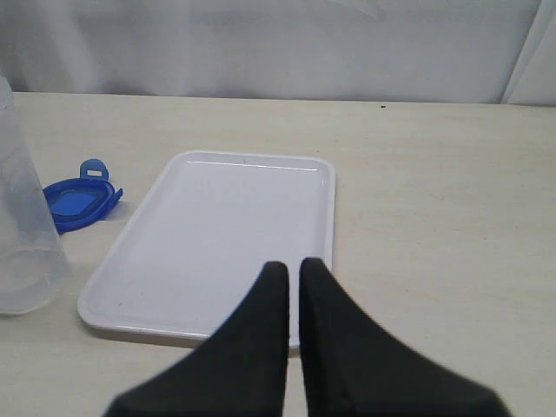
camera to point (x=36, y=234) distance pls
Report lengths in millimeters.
343 mm
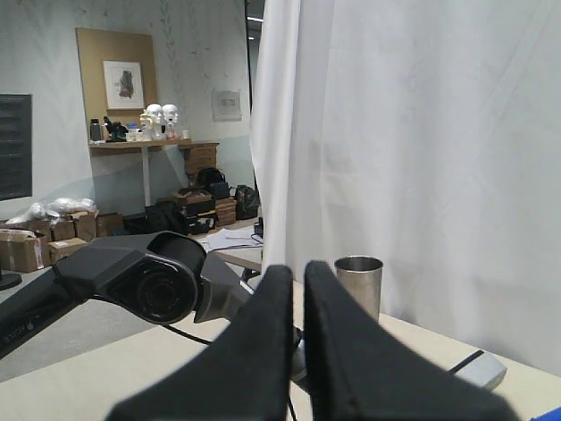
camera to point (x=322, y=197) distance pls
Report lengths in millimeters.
991 mm
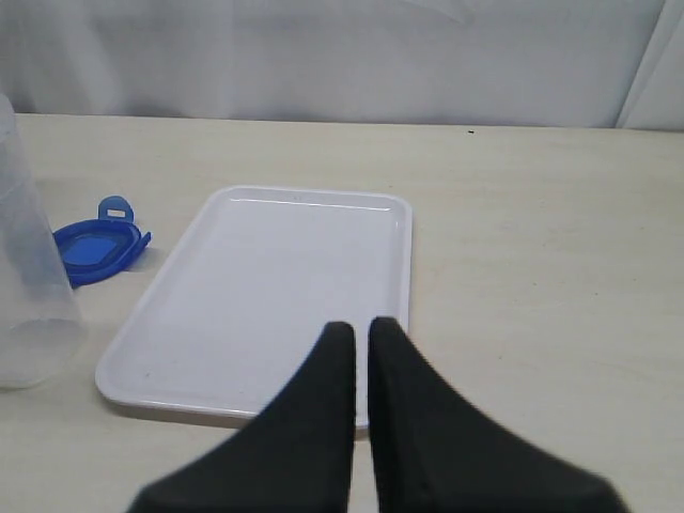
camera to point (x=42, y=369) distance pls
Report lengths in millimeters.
356 mm
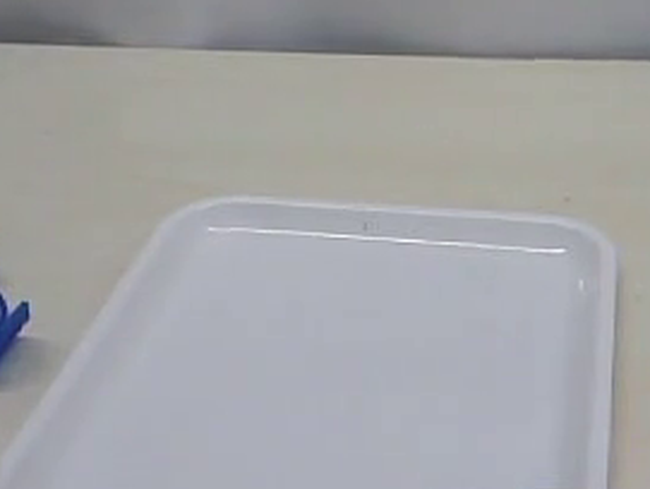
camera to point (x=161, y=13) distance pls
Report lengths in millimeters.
730 mm
